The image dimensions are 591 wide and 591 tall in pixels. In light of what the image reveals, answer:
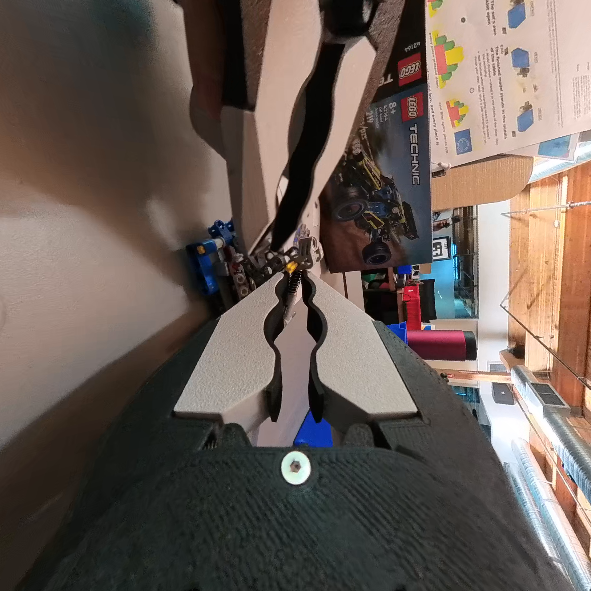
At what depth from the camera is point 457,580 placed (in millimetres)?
37

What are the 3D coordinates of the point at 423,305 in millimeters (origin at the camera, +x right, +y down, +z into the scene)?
(1346, 109, 2615)

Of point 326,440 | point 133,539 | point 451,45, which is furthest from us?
point 451,45

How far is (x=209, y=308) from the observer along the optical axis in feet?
0.521

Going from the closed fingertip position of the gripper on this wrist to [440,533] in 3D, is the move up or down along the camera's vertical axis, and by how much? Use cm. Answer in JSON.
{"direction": "down", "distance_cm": 5.4}

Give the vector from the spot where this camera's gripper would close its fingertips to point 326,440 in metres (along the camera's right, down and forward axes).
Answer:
(0.029, 0.152, 0.083)

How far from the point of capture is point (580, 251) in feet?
13.055

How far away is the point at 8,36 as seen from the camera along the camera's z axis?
0.275 feet

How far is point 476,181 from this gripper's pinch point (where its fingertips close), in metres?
0.386

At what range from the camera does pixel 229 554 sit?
0.039 meters

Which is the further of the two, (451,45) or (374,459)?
(451,45)

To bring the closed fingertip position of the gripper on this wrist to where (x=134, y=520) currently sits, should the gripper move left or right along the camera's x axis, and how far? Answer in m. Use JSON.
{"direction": "left", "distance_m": 0.028}

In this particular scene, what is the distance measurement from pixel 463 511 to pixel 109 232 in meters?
0.144

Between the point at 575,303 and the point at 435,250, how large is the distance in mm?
3881

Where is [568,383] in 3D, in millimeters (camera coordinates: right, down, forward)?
(4783, 1531, 4336)

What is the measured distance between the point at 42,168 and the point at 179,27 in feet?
0.436

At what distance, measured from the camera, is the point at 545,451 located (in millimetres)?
4761

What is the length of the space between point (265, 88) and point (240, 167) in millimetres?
27

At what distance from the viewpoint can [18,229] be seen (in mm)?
83

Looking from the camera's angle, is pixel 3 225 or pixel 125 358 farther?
pixel 125 358

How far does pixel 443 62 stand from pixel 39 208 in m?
0.485

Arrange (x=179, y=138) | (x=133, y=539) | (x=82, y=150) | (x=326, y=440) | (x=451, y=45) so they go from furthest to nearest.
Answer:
(x=451, y=45)
(x=326, y=440)
(x=179, y=138)
(x=82, y=150)
(x=133, y=539)

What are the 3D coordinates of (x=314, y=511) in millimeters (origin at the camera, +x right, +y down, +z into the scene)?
(3, 38, 44)

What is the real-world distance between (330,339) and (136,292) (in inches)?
3.73

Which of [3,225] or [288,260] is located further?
[288,260]

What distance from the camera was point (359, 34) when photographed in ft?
0.340

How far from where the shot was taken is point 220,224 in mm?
148
